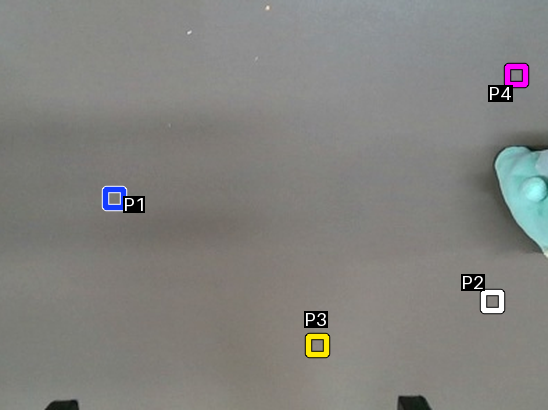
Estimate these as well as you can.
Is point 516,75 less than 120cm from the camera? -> Yes
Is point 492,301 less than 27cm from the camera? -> No
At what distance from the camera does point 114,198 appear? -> Approximately 59.7cm
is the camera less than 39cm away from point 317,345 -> No
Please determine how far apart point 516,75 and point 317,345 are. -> Approximately 37.5cm
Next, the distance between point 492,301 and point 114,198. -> Approximately 45.1cm
